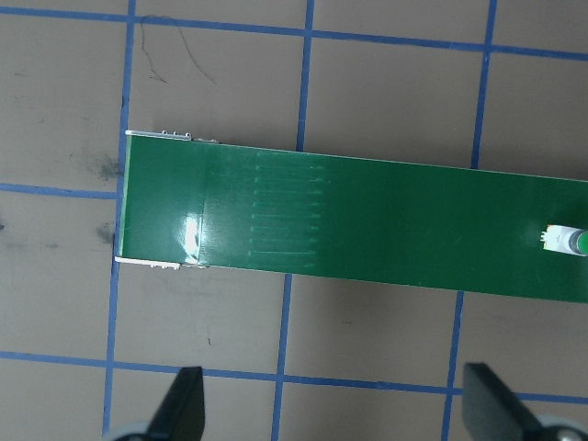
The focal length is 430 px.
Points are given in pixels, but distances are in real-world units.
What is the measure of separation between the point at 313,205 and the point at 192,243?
0.154 meters

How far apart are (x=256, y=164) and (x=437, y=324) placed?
1.099 feet

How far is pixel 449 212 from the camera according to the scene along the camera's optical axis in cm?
51.2

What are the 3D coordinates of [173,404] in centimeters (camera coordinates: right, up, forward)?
(-3.5, -5.2, 11.9)

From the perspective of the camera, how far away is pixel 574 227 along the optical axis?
1.682 ft

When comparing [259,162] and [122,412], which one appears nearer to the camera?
[259,162]

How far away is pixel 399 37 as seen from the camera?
575 millimetres

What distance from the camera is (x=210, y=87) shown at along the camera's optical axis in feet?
1.899

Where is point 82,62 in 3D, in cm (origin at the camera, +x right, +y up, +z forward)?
(-29.6, 21.3, 57.7)

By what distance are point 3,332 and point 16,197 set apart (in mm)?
191

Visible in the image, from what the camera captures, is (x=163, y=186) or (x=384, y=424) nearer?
(x=163, y=186)

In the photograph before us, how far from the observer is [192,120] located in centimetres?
58.1

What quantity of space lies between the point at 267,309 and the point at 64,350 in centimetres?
29.2

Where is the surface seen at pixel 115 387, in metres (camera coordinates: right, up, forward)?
(-0.260, -0.239, 0.599)

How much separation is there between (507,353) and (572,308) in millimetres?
111

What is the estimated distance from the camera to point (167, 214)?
0.514m

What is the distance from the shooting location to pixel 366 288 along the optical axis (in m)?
0.591

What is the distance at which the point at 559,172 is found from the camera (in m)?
0.583

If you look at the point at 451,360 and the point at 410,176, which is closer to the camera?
the point at 410,176

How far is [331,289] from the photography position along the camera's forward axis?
0.592 meters

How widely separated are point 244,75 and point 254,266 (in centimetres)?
26.1
